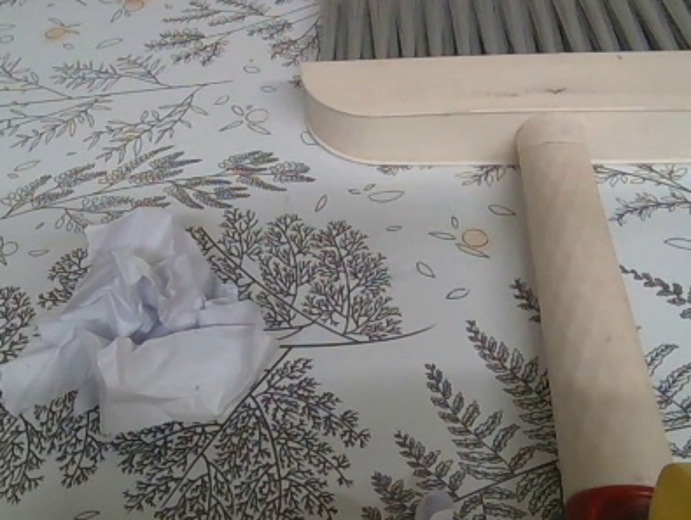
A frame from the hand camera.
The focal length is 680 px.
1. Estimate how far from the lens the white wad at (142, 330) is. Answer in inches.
6.3 inches.
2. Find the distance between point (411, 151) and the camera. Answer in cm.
It's about 22.8 centimeters away.
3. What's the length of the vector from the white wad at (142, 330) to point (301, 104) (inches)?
It's about 4.9 inches.
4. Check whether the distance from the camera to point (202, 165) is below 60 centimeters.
Yes
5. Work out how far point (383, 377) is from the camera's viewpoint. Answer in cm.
I'd say 18.1 centimeters.
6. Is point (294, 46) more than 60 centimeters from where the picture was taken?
No
